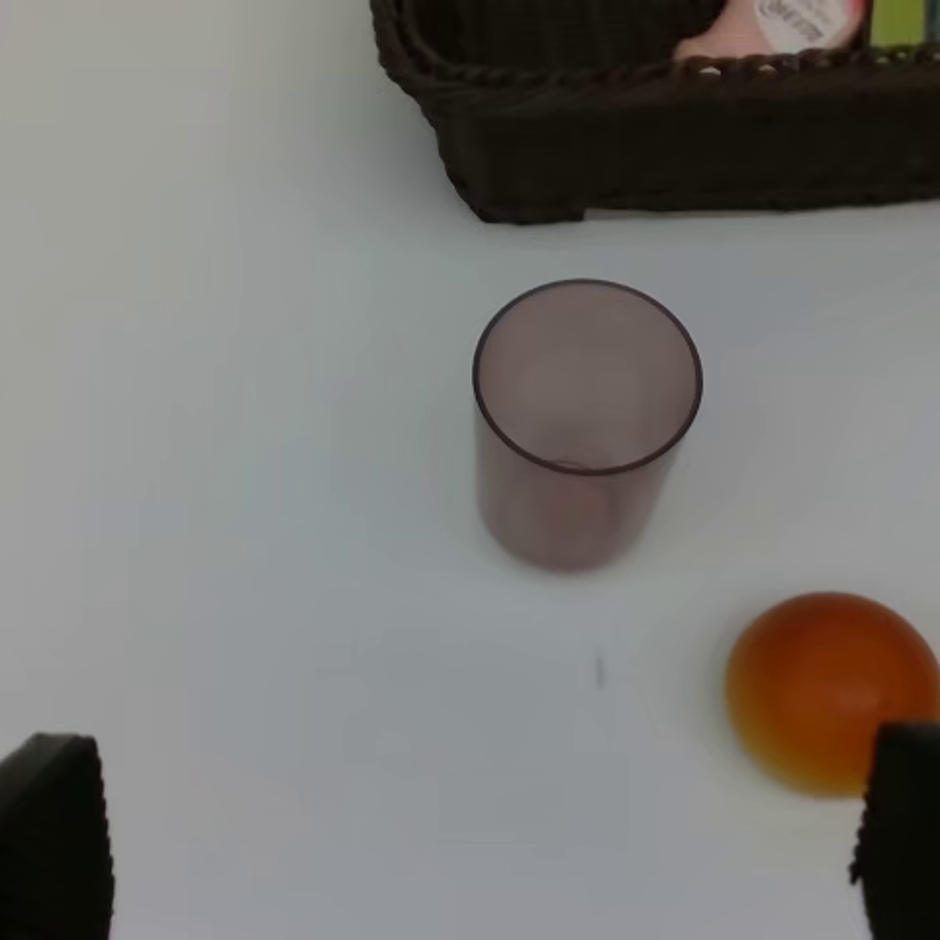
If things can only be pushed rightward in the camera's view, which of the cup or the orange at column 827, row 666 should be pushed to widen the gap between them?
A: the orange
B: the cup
A
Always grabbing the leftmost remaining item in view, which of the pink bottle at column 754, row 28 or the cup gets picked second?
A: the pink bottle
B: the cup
A
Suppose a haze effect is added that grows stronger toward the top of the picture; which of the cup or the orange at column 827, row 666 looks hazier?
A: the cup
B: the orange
A
